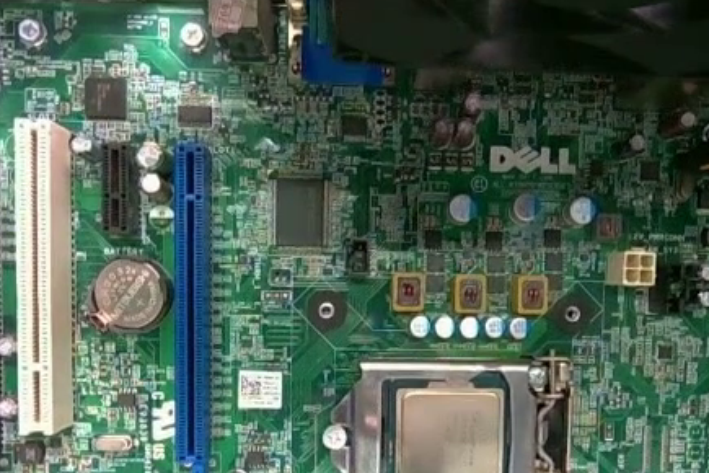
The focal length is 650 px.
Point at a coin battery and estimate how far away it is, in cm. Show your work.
Location: (129, 291)
Edges: (90, 293), (171, 293)
Apparent span = 171 - 90 = 81 px
Real span ≈ 2.3 cm
Distance = focal length · real span / apparent span = 650 · 2.3 / 81 = 18.5 cm
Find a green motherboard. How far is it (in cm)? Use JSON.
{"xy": [318, 116], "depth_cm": 19.1}
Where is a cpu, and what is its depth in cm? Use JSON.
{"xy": [450, 437], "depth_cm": 19.3}
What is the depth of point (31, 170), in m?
0.173
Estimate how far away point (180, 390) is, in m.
0.183
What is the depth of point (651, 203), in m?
0.198
